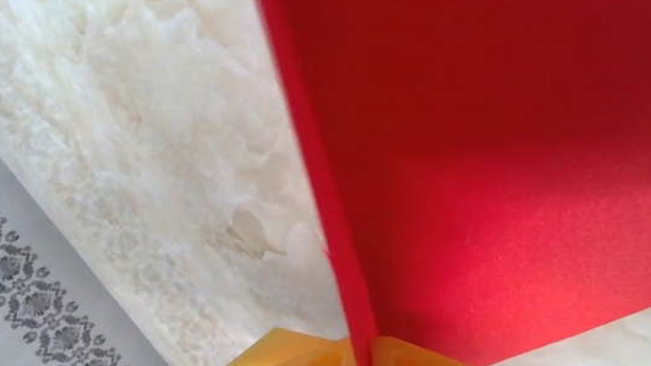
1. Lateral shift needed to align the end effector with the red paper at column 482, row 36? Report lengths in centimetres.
right by 2.0
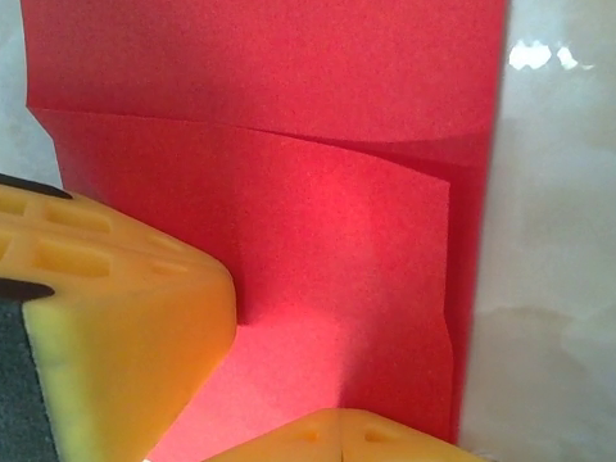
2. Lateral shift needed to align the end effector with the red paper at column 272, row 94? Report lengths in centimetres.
left by 1.1
